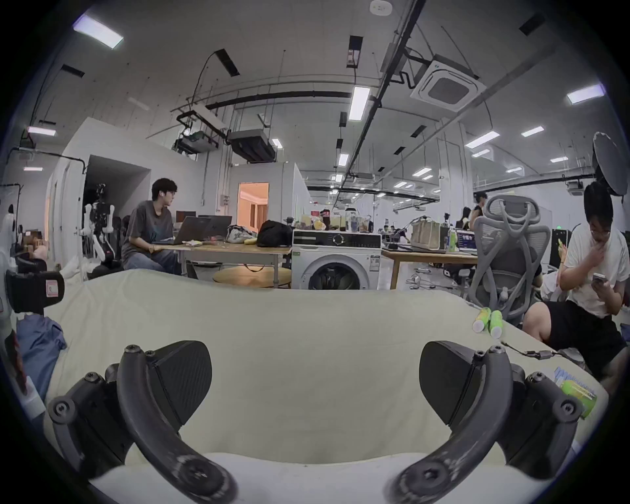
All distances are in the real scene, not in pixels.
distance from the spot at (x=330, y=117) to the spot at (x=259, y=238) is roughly 6.8 m
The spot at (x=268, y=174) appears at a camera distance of 5.8 m.
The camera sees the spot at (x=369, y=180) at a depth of 7.8 m.
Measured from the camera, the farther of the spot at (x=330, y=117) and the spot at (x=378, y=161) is the spot at (x=378, y=161).
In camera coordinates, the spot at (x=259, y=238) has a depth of 1.2 m.
